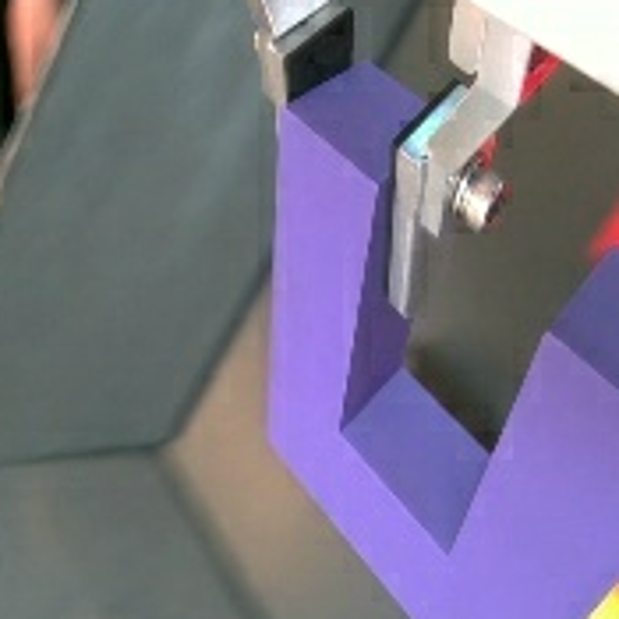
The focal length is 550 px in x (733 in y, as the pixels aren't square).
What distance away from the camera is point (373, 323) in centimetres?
14.6

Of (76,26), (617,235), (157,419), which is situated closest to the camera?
(617,235)

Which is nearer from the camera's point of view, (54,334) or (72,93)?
(72,93)

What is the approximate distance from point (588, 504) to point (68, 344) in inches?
19.02

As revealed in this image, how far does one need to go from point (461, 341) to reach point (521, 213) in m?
0.084

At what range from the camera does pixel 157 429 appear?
532 mm

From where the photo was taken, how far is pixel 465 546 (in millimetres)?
138

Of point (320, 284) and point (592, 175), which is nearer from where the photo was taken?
point (320, 284)

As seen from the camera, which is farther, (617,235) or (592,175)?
(592,175)

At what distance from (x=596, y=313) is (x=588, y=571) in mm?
43

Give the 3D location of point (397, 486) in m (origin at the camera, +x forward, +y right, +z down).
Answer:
(0.155, 0.025, 0.038)

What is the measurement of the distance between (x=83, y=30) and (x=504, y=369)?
1.236 ft

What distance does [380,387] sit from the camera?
0.562 ft

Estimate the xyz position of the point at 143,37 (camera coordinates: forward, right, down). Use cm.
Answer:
(44.7, -13.0, -16.0)

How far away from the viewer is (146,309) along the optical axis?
50.3 cm

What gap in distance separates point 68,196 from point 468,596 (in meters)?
0.428

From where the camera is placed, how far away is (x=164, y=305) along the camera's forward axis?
1.651ft

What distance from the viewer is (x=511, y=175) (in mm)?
412

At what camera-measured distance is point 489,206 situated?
0.109 m

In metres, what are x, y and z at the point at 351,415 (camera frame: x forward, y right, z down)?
(0.165, 0.013, 0.024)

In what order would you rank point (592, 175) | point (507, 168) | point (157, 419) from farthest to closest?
point (157, 419), point (507, 168), point (592, 175)

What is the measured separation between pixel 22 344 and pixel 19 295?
35 millimetres

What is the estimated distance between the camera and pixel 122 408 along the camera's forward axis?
20.66 inches
